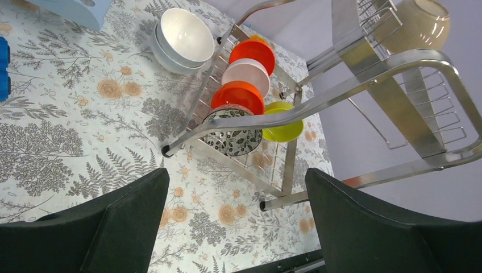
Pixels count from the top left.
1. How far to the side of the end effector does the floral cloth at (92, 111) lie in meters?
0.244 m to the left
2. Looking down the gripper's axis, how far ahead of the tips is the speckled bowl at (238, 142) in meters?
0.241 m
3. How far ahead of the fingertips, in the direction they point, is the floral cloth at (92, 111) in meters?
0.210 m
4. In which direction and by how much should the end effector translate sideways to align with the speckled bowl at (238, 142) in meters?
0.006 m to the left
